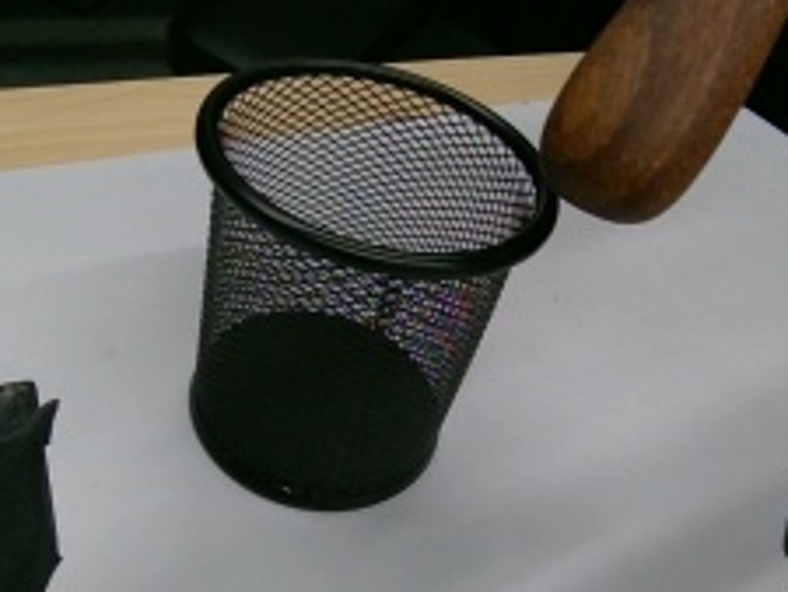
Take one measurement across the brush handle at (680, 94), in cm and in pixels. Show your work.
True size ≈ 2.8 cm
Endpoints: (594, 43), (729, 124)
Size in the image = √((729 − 594)² + (124 − 43)²) = 157 px
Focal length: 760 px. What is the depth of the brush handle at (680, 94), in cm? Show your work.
Distance from the camera = focal length × true size ÷ size in the image = 760 × 2.8 ÷ 157 = 13.6 cm
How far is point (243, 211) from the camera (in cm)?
16.4
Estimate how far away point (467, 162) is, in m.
0.21
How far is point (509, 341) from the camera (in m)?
0.30
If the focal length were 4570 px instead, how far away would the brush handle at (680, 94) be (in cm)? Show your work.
Distance from the camera = focal length × true size ÷ size in the image = 4570 × 2.8 ÷ 157 = 81.5 cm
